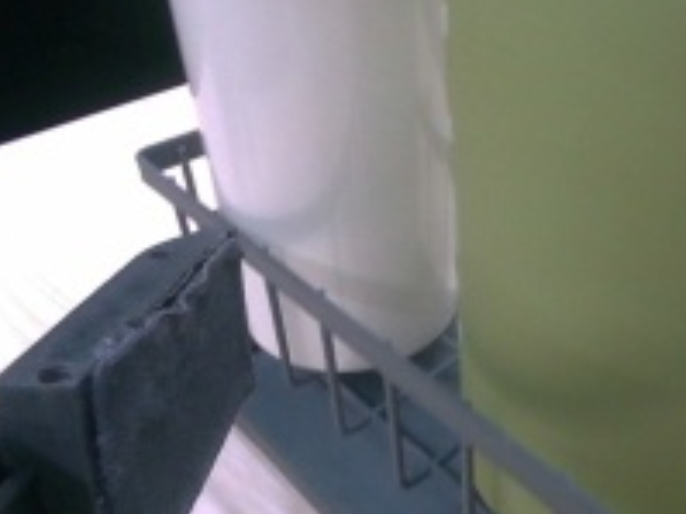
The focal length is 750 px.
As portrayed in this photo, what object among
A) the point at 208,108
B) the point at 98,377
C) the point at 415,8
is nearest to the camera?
the point at 98,377

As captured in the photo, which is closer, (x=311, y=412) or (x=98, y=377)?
(x=98, y=377)

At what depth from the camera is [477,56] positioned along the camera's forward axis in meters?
0.123

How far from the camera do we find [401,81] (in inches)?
7.43

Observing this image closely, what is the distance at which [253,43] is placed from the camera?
0.599 ft

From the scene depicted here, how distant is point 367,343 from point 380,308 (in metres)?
0.051

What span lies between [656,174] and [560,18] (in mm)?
29

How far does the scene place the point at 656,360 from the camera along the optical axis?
0.131 m

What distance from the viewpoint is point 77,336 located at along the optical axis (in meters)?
0.076

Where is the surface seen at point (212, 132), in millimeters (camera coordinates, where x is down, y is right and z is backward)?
(-34, -35, -212)

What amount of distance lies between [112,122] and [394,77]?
378mm

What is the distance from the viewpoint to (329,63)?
0.598ft

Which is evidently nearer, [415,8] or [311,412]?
[415,8]

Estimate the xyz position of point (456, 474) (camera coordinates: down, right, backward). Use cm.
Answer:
(6.8, 3.6, -23.7)

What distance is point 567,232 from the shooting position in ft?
0.407

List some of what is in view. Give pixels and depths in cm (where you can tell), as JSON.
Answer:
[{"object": "green bottle", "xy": [642, 146], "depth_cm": 11.0}, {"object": "wire rack", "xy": [429, 398]}]

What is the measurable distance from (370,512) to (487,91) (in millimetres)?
159

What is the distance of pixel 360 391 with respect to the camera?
0.891ft
